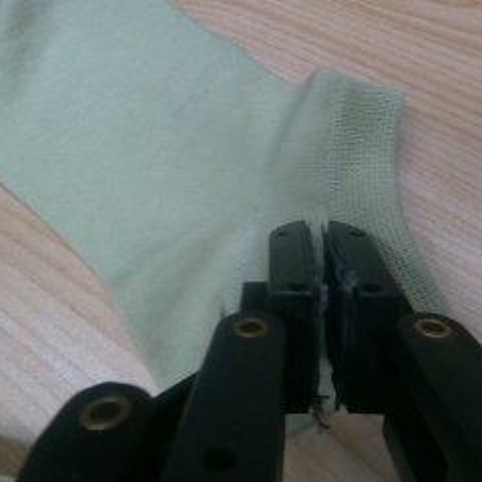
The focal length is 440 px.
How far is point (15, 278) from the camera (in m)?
0.124
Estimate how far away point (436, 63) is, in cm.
13.0
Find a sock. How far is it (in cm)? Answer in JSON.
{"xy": [167, 151], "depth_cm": 11.4}
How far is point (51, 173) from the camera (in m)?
0.132
